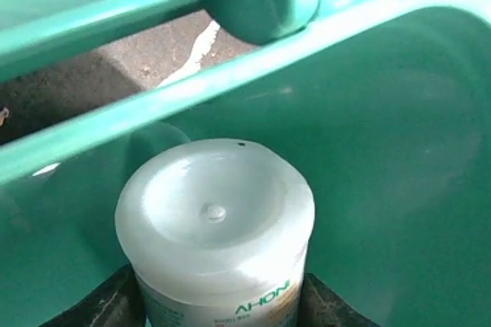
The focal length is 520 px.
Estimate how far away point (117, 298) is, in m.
0.120
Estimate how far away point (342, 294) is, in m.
0.154
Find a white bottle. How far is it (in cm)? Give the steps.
Position in the image: (216, 213)
Edges: (136, 273), (299, 291)
Size in pixels = sqrt((299 - 136)^2 + (291 - 273)^2) = 164 px
Real size ≈ 3.8 cm
Distance = focal length * real size / size in pixels = 520 * 3.8 / 164 = 12.0 cm
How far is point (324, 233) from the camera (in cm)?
14.8
